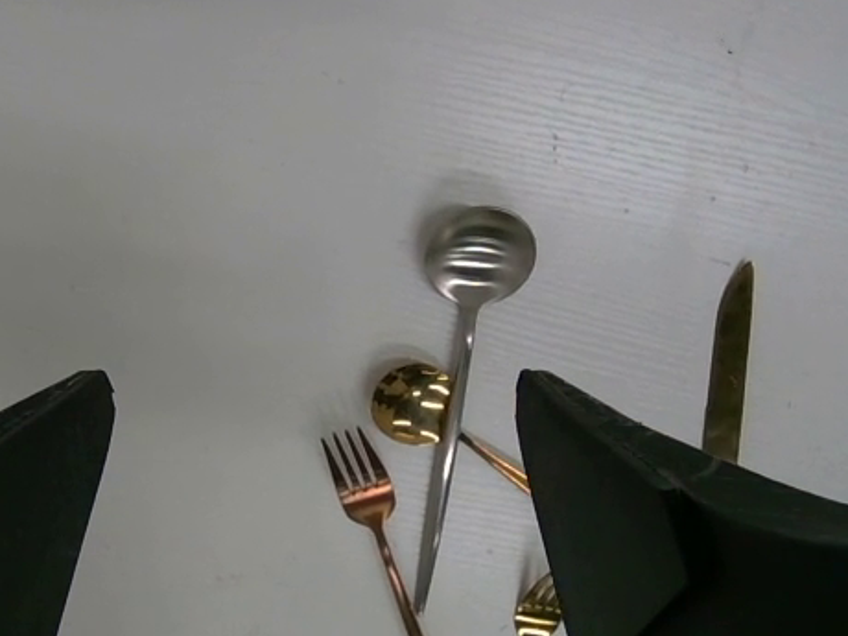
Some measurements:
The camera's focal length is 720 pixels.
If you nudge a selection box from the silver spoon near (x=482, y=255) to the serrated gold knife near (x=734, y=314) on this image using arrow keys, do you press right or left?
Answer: right
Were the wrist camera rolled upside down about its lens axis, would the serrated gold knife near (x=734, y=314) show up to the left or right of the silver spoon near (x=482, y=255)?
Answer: left
